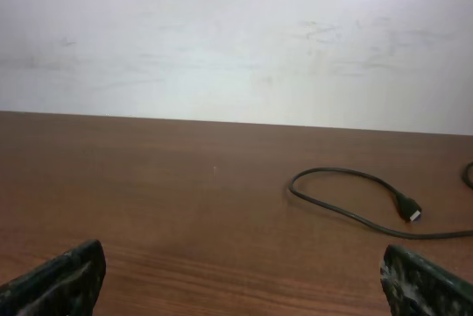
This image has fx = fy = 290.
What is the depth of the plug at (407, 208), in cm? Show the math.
Real span ≈ 2.7 cm
Endpoints: (398, 208), (420, 208)
Span in the image = 420 - 398 = 22 px
Distance = focal length · real span / span in the image = 290 · 2.7 / 22 = 35.6 cm
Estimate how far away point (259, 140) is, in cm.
57.0
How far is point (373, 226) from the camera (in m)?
0.347
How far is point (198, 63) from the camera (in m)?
0.602
